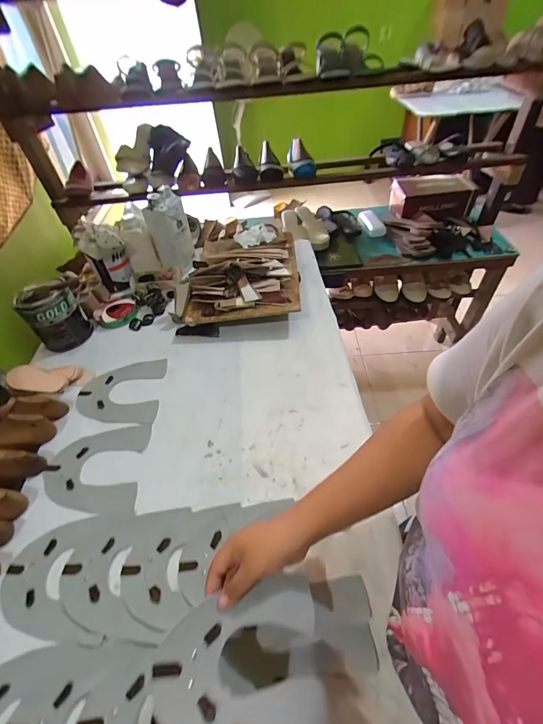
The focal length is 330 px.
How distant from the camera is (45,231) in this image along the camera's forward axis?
152.5cm

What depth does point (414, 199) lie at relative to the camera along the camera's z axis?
4.132 feet

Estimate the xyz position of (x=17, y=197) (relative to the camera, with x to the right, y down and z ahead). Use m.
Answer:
(-1.034, -0.671, 1.350)

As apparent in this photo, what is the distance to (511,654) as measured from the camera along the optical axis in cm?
15.5

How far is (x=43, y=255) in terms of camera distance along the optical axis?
160.0cm

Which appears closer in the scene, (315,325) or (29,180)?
(315,325)

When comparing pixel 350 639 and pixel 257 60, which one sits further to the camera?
pixel 257 60

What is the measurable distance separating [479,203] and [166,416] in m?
1.377

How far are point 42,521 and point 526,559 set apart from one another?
596 mm

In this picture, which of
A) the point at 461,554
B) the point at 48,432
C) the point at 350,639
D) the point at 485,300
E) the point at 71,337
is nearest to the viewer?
the point at 461,554

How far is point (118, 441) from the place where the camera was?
578mm

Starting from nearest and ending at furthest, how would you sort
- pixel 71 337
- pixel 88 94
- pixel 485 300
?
1. pixel 71 337
2. pixel 88 94
3. pixel 485 300

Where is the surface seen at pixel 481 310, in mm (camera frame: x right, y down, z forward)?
(866, -213, 1371)

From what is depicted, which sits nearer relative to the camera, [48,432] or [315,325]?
[48,432]

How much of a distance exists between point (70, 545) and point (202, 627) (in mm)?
256

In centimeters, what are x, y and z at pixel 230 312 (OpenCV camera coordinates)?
(-9.0, -10.7, 71.6)

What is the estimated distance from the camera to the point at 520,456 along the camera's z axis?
0.176 metres

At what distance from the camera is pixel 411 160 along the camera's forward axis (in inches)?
39.52

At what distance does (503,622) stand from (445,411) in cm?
17.7

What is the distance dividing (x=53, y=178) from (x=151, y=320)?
69.8 centimetres

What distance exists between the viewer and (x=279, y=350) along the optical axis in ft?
2.330

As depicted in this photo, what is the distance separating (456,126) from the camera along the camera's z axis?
85.81 inches

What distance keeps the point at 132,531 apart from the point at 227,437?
19.2cm
